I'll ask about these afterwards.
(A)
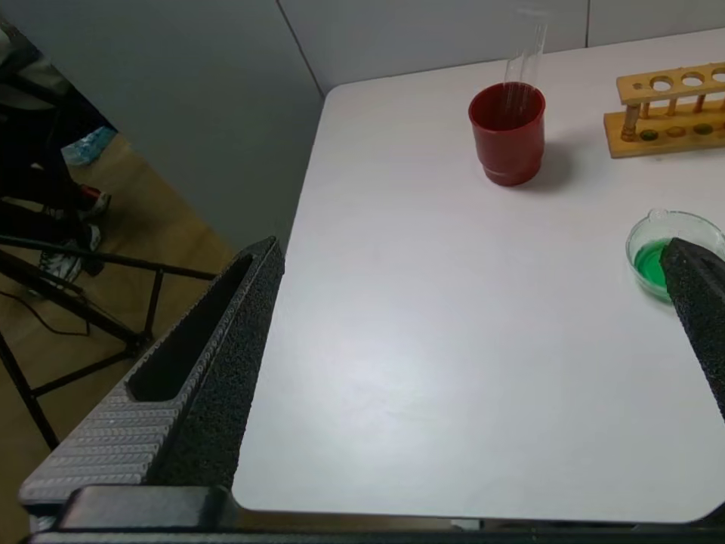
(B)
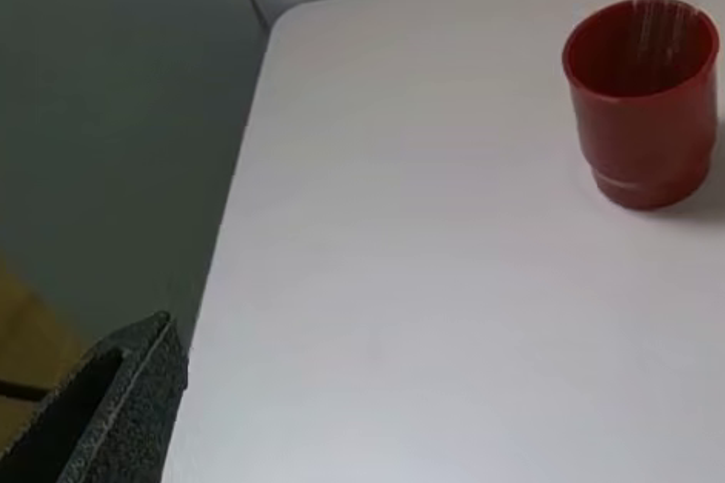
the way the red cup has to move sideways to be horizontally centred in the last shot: left.
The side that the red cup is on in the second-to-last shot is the right.
